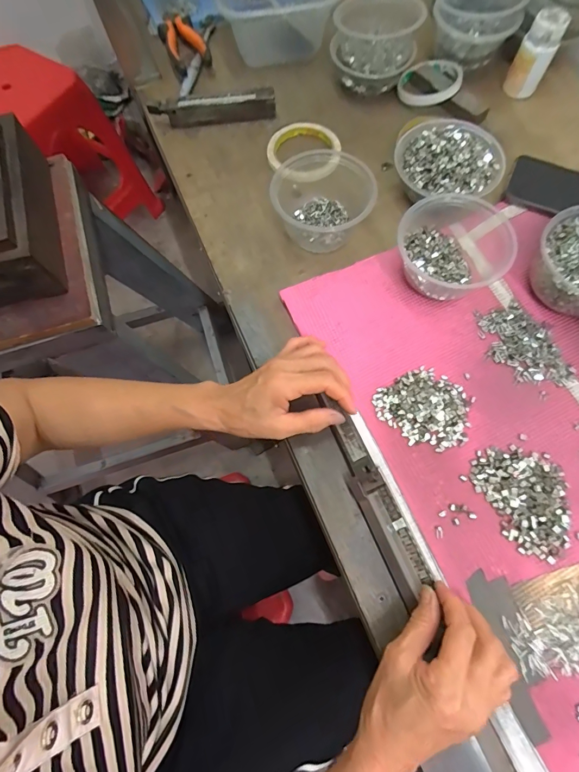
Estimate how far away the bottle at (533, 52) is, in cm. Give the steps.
Opposite edges: (559, 6), (512, 98)
Actual size parallel to the image plane: about 13.8 cm
Size in pixels = sqrt((559 - 512)^2 + (98 - 6)^2) = 103 px
Focal length: about 380 px
Depth = focal length * actual size / size in pixels = 380 * 13.8 / 103 = 50.9 cm
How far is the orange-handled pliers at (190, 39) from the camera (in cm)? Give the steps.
Opposite edges: (160, 24), (185, 77)
Actual size parallel to the image plane: about 8.8 cm
Size in pixels = sqrt((185 - 160)^2 + (77 - 24)^2) = 59 px
Depth = focal length * actual size / size in pixels = 380 * 8.8 / 59 = 56.7 cm
